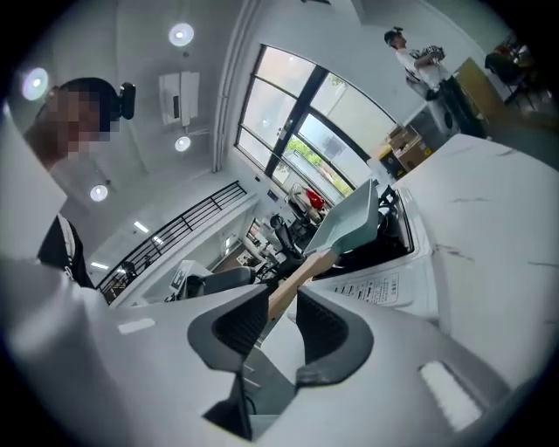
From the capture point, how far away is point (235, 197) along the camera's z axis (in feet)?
16.675

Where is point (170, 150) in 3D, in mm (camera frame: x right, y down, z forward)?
(-4081, -2600, 3695)

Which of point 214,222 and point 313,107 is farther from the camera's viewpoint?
point 214,222

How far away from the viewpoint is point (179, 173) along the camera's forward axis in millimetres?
4465

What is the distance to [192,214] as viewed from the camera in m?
4.204

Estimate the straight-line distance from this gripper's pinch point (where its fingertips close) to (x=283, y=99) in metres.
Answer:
4.059

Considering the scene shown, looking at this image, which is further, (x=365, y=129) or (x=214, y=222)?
(x=214, y=222)

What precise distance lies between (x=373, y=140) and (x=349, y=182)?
3.773 feet

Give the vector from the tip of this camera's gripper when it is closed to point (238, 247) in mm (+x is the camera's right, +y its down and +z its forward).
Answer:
(-2512, 1518, 7327)

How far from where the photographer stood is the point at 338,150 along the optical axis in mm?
2836

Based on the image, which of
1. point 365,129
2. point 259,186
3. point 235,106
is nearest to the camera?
point 365,129

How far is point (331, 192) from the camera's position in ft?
12.382

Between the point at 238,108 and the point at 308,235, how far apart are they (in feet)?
15.105

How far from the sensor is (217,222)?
4301 millimetres

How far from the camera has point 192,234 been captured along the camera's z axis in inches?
148.26

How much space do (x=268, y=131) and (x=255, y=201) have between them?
2588mm

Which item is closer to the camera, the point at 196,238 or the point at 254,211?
the point at 196,238

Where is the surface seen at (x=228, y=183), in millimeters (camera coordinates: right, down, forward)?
(-2211, -1556, 5221)

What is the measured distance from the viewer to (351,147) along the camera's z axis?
259.5 cm

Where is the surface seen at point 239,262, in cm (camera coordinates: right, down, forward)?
(-237.4, 239.9, 721.7)

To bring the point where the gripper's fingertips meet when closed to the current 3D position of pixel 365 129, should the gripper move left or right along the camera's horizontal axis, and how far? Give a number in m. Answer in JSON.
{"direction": "right", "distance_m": 1.787}

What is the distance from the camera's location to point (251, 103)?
3.191 m

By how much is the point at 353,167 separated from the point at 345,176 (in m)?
0.311

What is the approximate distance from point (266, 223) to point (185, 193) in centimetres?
349.3

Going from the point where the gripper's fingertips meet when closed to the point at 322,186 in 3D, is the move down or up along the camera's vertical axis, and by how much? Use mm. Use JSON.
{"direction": "up", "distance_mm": 1076}

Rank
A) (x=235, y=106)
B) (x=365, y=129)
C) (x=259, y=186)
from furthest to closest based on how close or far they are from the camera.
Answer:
(x=259, y=186) → (x=235, y=106) → (x=365, y=129)

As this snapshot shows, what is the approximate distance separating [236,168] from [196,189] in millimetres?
1816
